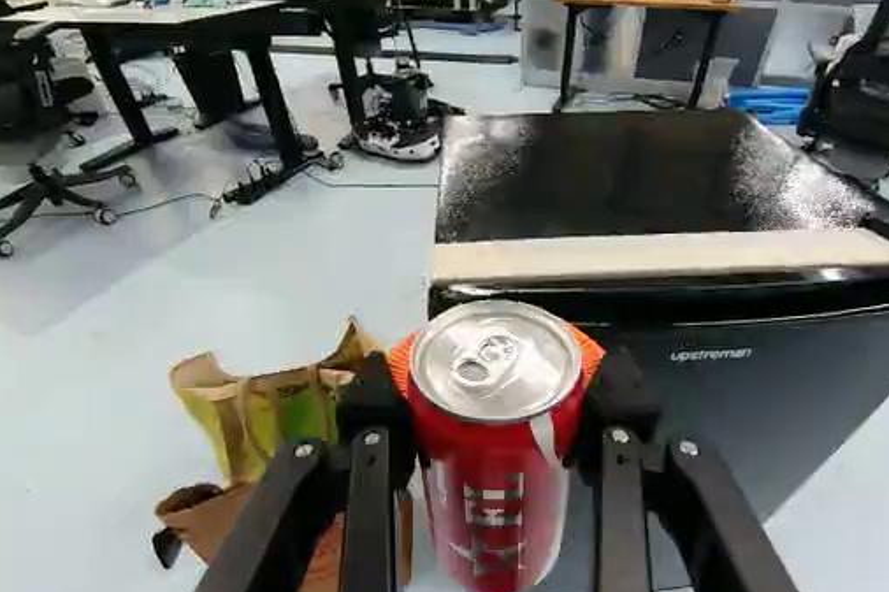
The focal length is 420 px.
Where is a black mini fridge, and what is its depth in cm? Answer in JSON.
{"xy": [786, 299], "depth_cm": 35.2}
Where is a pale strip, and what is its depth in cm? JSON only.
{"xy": [575, 257], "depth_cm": 37.1}
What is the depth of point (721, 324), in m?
0.344
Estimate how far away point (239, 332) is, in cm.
134.8
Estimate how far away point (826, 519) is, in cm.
91.8
